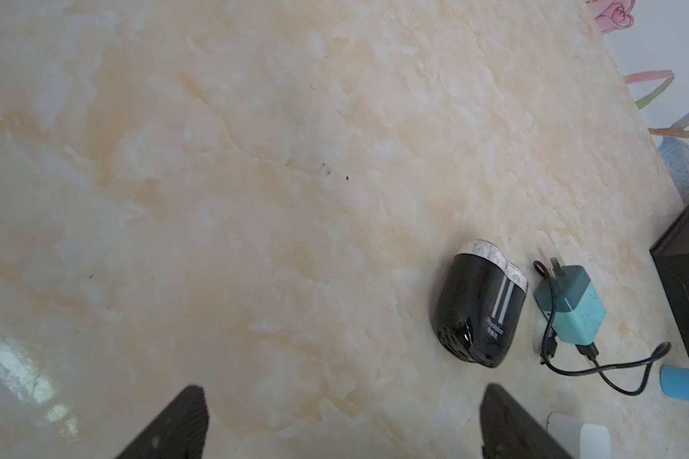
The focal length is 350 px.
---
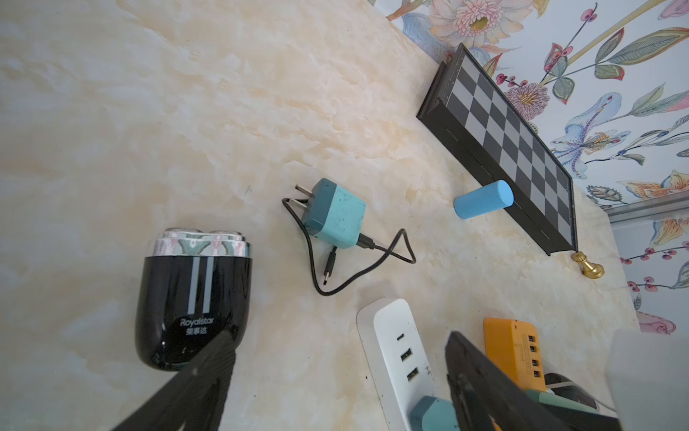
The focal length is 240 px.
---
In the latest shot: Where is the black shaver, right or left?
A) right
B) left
B) left
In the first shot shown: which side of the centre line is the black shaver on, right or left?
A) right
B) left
A) right
